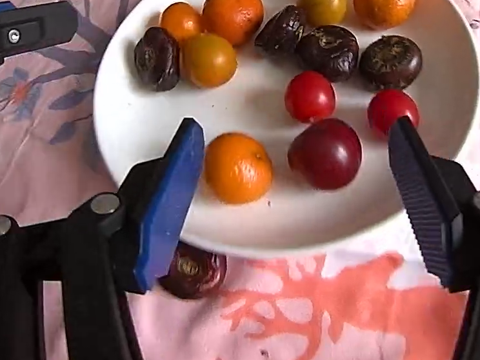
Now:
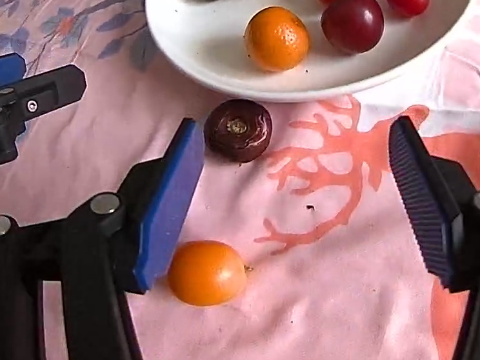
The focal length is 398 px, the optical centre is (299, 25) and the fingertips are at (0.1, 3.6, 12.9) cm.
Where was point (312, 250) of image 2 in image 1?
out of view
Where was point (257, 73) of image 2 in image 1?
[211, 202]
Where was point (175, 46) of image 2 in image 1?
[119, 152]
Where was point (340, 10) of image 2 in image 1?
[309, 144]
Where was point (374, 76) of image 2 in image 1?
[342, 230]
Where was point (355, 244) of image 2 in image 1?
out of view
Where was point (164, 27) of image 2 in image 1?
[111, 129]
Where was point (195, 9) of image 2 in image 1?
[149, 102]
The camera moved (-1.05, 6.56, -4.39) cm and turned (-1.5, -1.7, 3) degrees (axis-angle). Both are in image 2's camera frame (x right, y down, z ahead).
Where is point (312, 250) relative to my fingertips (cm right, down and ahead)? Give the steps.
Match in image 1: out of view, so can't triangulate
Estimated depth ≈ 18.2 cm
Right of the camera ≈ 0.7 cm
Down from the camera ≈ 11.6 cm
From the fingertips = (right, down, depth) - fingertips = (0.7, 11.6, 18.2) - (0.1, 3.6, 12.9) = (0.6, 8.0, 5.3) cm
Between the fingers? no
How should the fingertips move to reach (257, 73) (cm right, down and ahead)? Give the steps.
Match in image 1: (211, 202)
Lens distortion: too large to triangulate
Estimated depth ≈ 25.9 cm
Right of the camera = (x - centre x) · depth / focal length = (257 - 299) · 25.9 / 398 = -2.7 cm
Down from the camera = (y - centre y) · depth / focal length = (73 - 25) · 25.9 / 398 = 3.1 cm
From the fingertips = (right, down, depth) - fingertips = (-2.7, 3.1, 25.9) - (0.1, 3.6, 12.9) = (-2.8, -0.5, 13.0) cm
Between the fingers? no
